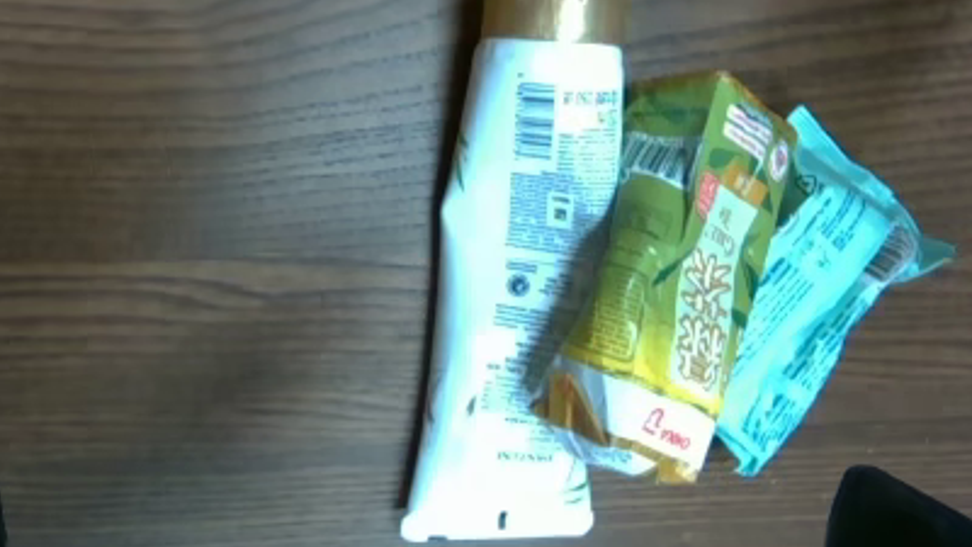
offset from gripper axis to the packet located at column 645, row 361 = Right: 76 mm and down: 71 mm
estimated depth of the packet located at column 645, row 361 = 243 mm
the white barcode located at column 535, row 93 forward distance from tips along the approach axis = 180 mm
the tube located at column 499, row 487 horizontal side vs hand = Right
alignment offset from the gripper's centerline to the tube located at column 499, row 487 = Right: 36 mm and down: 137 mm
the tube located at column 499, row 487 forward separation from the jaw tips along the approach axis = 146 mm
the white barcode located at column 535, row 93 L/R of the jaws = Right
